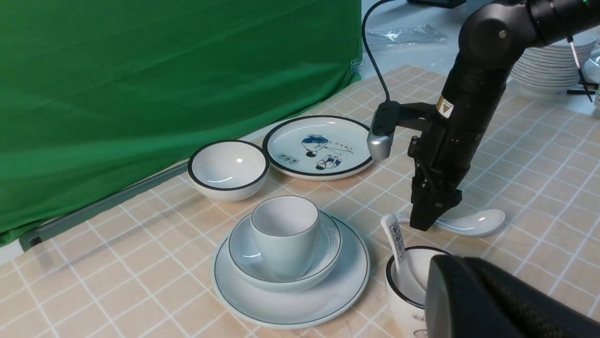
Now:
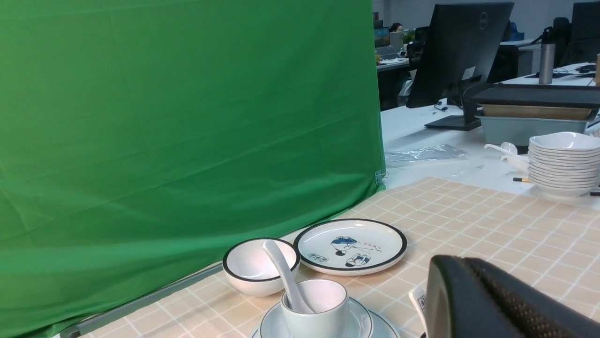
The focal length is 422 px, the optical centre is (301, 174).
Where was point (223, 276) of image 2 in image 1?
[189, 178]
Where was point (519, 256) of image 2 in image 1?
[490, 160]
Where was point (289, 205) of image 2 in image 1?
[258, 99]
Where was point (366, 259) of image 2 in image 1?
[337, 161]
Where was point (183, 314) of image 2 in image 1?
[148, 219]
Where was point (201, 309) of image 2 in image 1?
[167, 214]
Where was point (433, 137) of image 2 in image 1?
[415, 15]
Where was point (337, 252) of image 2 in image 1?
[308, 153]
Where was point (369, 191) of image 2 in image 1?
[343, 82]
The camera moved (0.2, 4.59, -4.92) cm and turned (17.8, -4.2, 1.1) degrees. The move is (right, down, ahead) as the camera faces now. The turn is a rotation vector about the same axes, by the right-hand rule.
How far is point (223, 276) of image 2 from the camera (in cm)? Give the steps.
In image 1: (189, 178)
Lens distortion: small
Corrected for the turn = (189, 178) rotated by (-17.8, 4.2, -1.1) degrees = (218, 315)
Parallax in y = 315 − 276 = 39 px
Pixels from centre = 315 − 174 = 141 px
Depth = (focal length × move down − pixels from centre × move ahead) / parallax = (422 × 4.59 − 141 × (-4.92)) / 39 = (1936.98 − (-693.72)) / 39 = 2630.7 / 39 = 67.5 cm
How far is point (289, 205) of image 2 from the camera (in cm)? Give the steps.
In image 1: (258, 99)
Lens distortion: small
Corrected for the turn = (258, 99) rotated by (-17.8, 4.2, -1.1) degrees = (289, 232)
Parallax in y = 232 − 205 = 27 px
Pixels from centre = 232 − 174 = 58 px
Depth = (focal length × move down − pixels from centre × move ahead) / parallax = (422 × 4.59 − 58 × (-4.92)) / 27 = (1936.98 − (-285.36)) / 27 = 2222.34 / 27 = 82.3 cm
